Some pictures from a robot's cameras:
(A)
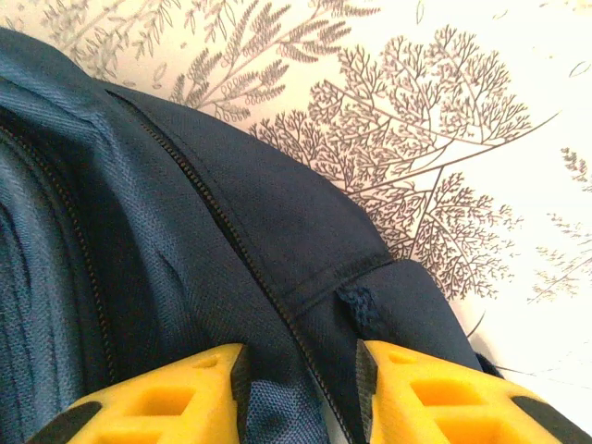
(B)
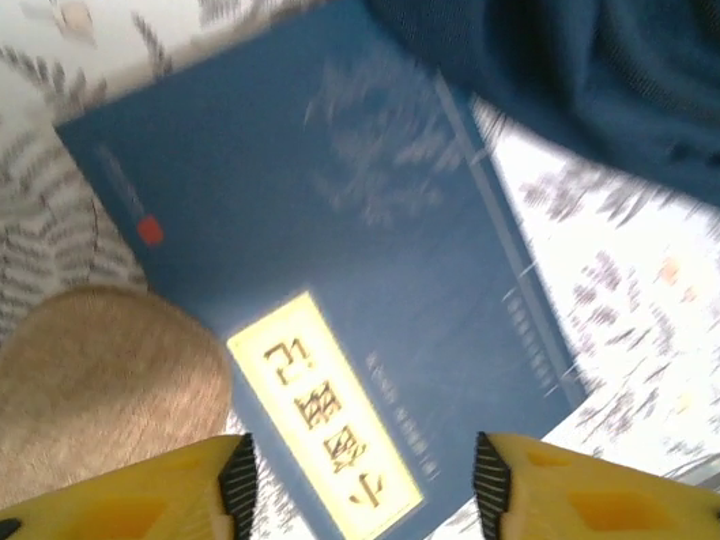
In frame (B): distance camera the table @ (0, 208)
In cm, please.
In camera coordinates, the table @ (0, 208) has a depth of 15.0 cm.
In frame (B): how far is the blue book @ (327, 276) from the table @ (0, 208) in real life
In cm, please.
The vector from the table @ (0, 208) to the blue book @ (327, 276) has a length of 9.8 cm.
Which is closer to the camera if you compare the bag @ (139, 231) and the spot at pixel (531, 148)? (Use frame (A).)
Between the bag @ (139, 231) and the spot at pixel (531, 148), the one more in the foreground is the bag @ (139, 231).
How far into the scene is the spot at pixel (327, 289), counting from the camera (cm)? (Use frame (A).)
The depth at the spot at pixel (327, 289) is 11.3 cm.
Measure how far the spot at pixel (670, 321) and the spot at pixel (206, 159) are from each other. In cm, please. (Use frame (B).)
Measured point to point, the spot at pixel (670, 321) and the spot at pixel (206, 159) are 22.1 cm apart.
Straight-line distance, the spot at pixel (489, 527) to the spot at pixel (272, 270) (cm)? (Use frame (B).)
The actual distance between the spot at pixel (489, 527) and the spot at pixel (272, 270) is close to 10.4 cm.
